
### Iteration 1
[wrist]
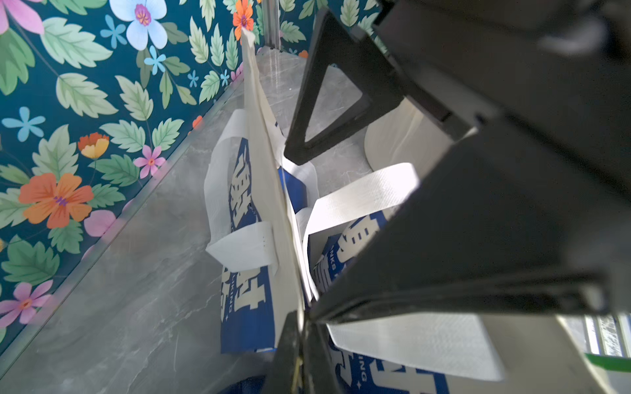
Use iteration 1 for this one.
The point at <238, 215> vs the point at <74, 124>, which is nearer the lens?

The point at <238, 215> sits closer.

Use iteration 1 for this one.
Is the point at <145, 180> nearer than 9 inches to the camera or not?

no


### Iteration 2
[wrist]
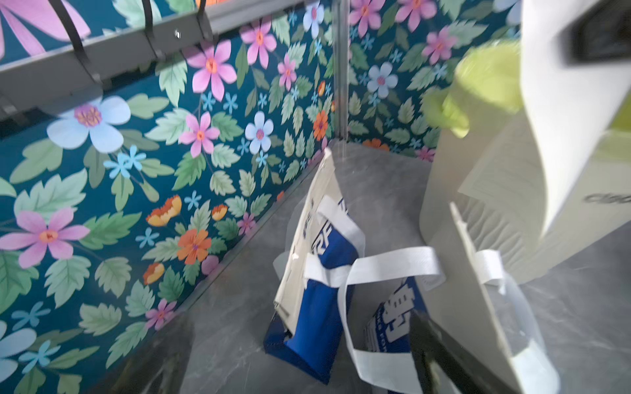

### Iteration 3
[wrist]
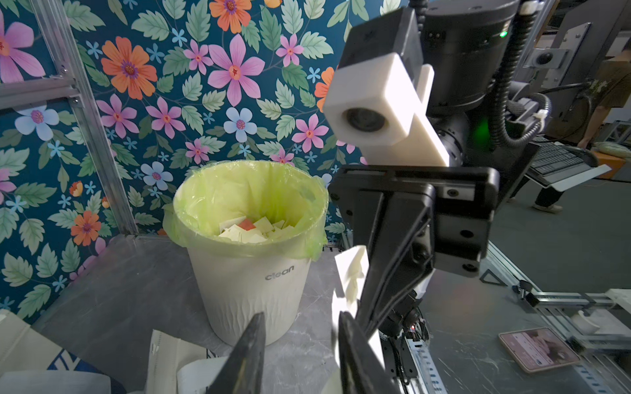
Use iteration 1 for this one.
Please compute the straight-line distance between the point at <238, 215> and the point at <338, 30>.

approx 5.3 inches

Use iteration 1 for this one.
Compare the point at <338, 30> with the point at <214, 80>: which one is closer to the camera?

the point at <338, 30>

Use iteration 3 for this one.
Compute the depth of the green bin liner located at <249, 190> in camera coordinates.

Around 20.7 inches.

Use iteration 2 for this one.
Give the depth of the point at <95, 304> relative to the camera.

The depth is 13.7 inches.

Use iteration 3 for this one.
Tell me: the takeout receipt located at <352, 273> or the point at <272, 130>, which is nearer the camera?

the takeout receipt located at <352, 273>

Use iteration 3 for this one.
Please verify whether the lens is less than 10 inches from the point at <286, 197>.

no

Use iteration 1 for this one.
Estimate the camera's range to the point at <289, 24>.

23.5 inches from the camera.

